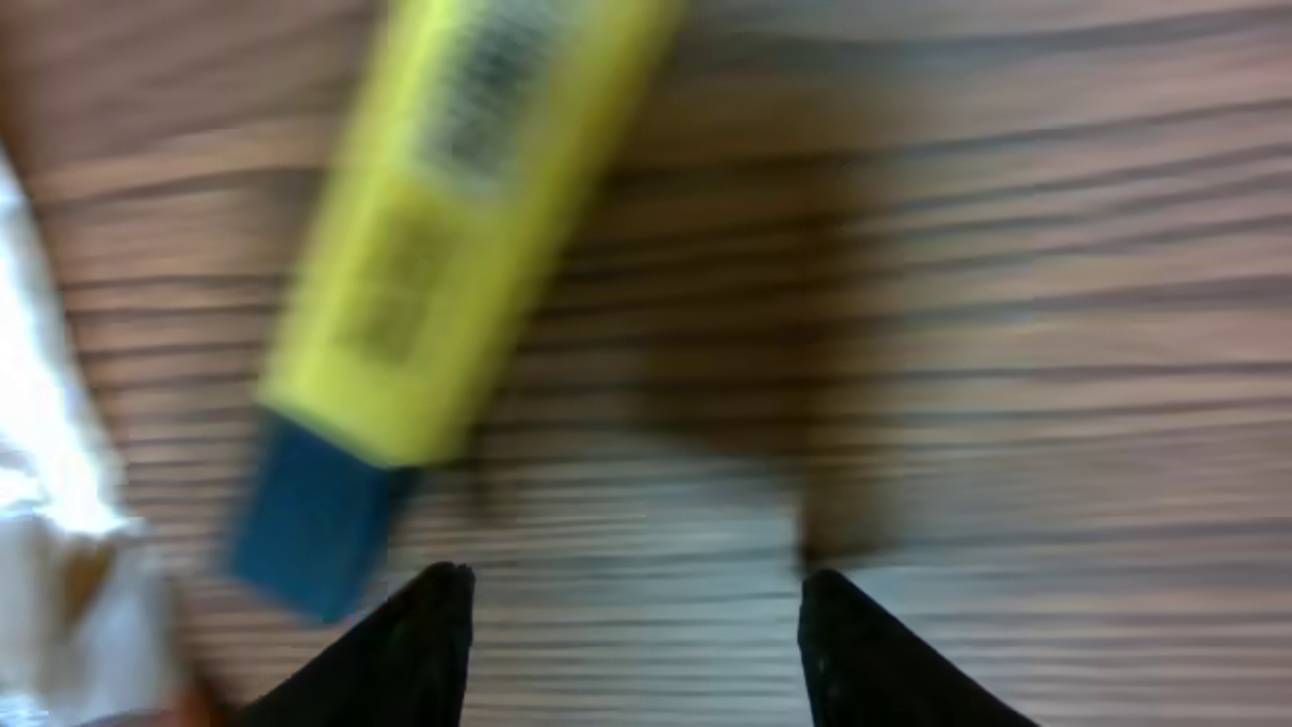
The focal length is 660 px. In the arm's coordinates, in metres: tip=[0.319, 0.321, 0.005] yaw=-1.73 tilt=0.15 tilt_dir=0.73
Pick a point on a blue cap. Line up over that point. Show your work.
Blue cap: pixel (319, 522)
Where the gripper would land: (648, 551)
Offset right in the picture ~ -0.046 m
Offset up in the picture ~ 0.011 m
Picture right, in the arm's axes = (cos(yaw), sin(yaw)) = (cos(-1.73), sin(-1.73)) = (-0.159, -0.987)
Picture up, in the arm's axes = (-sin(yaw), cos(yaw)) = (0.987, -0.159)
Move = offset right * picture right + offset up * picture up = -0.046 * (-0.159, -0.987) + 0.011 * (0.987, -0.159) = (0.018, 0.044) m
Target = tip + move = (0.319, 0.321) + (0.018, 0.044) = (0.337, 0.365) m
Distance to move = sqrt(0.018**2 + 0.044**2) = 0.048 m
Lined up already (within 0.02 m)? 0.048 >= 0.02, so no
